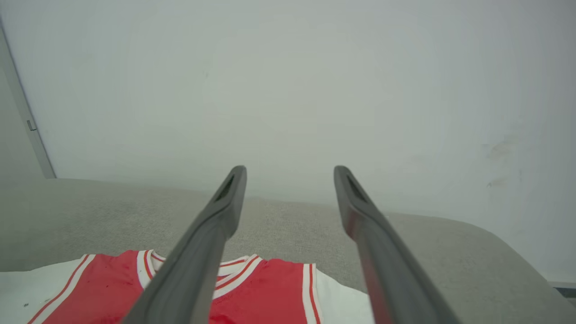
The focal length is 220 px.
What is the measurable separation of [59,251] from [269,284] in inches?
12.33

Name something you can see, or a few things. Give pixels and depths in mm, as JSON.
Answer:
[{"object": "garment", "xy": [270, 293], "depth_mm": 251}]

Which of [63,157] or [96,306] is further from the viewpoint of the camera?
[63,157]

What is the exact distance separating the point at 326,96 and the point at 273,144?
0.183m

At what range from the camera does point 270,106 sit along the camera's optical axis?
1.869 feet

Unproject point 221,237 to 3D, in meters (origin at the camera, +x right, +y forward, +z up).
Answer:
(-0.024, 0.080, -0.028)

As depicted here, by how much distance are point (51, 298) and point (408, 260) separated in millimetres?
376

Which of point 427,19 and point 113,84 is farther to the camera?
point 113,84

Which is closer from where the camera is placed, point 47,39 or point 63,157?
point 47,39

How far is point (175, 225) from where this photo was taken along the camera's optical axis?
36.8cm

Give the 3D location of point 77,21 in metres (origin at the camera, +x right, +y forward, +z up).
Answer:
(-0.584, 0.577, 0.386)

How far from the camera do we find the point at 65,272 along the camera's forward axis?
26.7cm

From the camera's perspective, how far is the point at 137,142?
0.672m

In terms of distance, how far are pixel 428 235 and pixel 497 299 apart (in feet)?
0.417

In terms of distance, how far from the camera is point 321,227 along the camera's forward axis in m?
0.380

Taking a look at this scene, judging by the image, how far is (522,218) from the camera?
0.553m

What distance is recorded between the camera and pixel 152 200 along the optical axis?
44.7cm

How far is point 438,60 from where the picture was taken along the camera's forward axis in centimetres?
47.6
